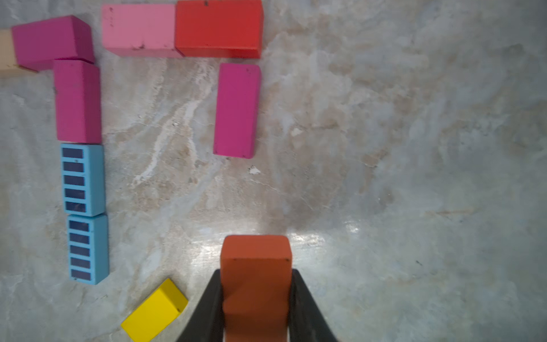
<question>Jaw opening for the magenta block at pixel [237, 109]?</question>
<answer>Approximately 3.1 centimeters.</answer>
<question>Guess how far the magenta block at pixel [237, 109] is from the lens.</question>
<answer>Approximately 13.9 centimeters.</answer>
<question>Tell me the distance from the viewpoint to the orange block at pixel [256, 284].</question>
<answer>Approximately 8.3 centimeters.</answer>
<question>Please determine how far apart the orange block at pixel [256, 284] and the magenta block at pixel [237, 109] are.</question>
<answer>Approximately 10.5 centimeters.</answer>
